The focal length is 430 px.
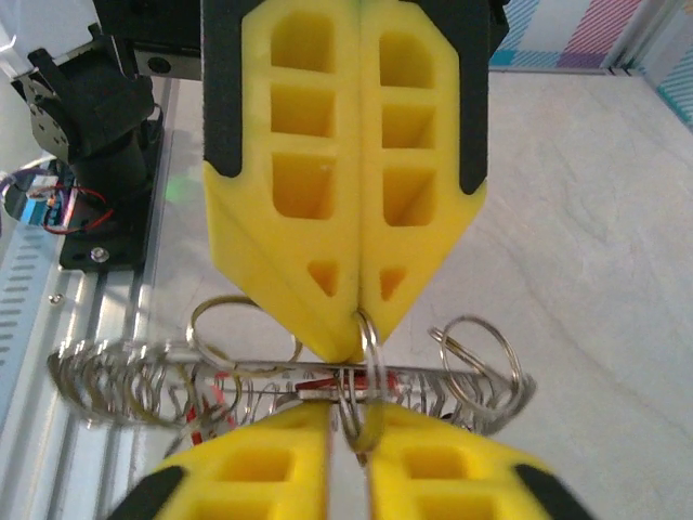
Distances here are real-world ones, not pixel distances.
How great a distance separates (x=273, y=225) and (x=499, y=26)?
0.298ft

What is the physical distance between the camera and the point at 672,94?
66.9 centimetres

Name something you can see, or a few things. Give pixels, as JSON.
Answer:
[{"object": "small split ring", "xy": [371, 359]}, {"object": "keys", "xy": [316, 382]}, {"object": "keyring", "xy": [119, 379]}]

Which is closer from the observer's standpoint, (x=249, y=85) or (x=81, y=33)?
(x=249, y=85)

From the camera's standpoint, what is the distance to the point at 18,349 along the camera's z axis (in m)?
0.329

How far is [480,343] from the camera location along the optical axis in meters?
0.374

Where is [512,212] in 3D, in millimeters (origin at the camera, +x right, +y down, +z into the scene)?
(190, -54, 471)

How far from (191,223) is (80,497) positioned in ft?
0.780

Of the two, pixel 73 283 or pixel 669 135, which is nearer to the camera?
pixel 73 283

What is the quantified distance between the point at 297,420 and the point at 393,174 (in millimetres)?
49

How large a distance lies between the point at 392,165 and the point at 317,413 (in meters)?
0.049

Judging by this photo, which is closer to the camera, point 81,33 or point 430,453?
point 430,453

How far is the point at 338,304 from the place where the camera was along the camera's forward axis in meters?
0.071

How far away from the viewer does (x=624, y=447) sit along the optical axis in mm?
336

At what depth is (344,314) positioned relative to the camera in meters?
0.071

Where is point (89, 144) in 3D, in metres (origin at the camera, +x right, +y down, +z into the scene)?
(-0.195, -0.090, 0.326)

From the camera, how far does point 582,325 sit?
397mm

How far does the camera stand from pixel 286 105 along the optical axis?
71 millimetres
